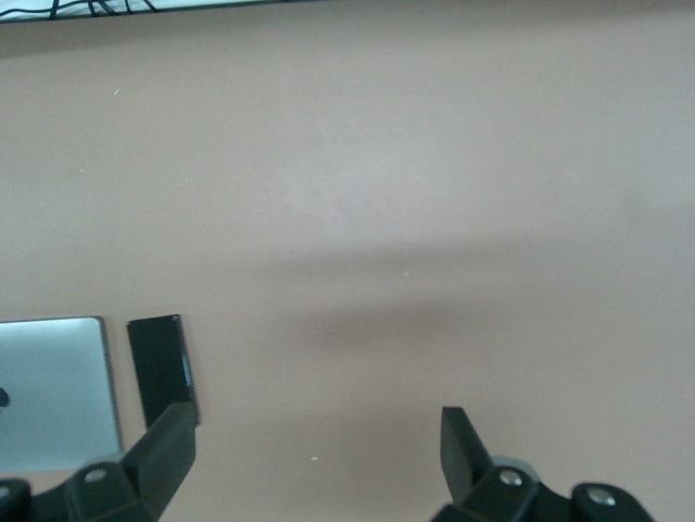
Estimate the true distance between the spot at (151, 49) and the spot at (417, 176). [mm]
Around 369 millimeters, point to point.
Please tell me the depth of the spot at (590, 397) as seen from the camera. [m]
Roughly 0.555 meters from the viewpoint.
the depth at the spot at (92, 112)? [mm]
Close to 531 millimeters.
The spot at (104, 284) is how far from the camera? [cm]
Somewhere near 55.8 centimeters.
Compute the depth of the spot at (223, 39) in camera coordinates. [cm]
Somewhere near 51.6 centimeters.
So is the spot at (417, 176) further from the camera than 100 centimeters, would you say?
no
